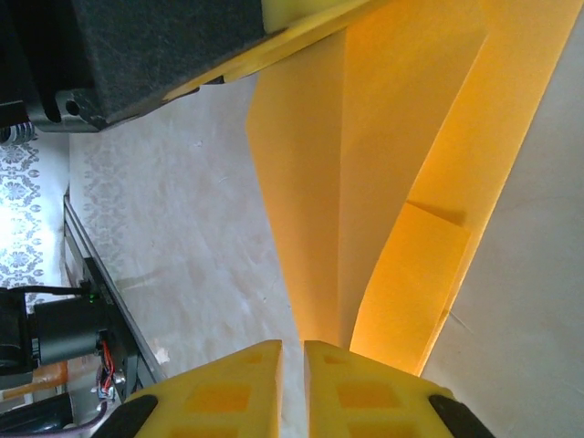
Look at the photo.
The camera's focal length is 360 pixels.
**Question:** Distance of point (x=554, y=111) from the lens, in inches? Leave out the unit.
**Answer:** 2.9

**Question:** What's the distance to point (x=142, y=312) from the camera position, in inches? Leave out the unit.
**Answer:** 11.7

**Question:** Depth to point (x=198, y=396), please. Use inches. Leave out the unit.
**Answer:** 2.6

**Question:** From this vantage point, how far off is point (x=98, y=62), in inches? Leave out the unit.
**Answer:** 2.4

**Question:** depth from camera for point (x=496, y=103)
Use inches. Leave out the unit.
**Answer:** 3.2

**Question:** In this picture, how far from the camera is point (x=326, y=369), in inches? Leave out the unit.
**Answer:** 2.9

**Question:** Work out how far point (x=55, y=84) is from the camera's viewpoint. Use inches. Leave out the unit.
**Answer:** 2.9

